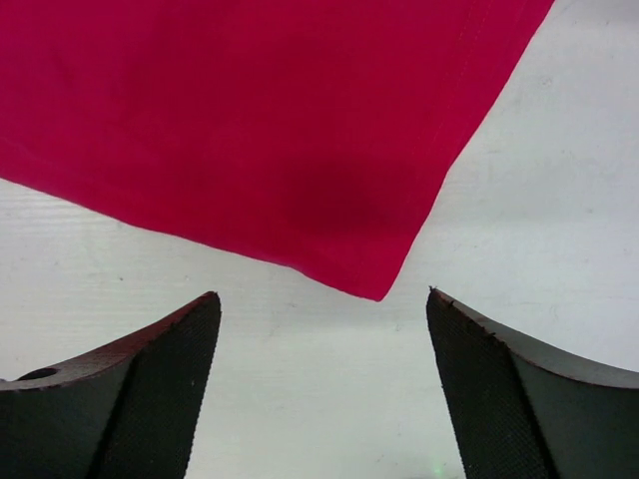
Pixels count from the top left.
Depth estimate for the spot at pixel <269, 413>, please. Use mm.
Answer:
260 mm
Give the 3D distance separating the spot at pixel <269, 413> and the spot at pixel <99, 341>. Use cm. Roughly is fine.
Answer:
11 cm
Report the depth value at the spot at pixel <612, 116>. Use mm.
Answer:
186 mm
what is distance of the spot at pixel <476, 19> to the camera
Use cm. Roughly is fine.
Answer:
16 cm
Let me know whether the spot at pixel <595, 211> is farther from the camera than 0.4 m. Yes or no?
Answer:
no
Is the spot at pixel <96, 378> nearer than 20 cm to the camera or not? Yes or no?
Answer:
yes
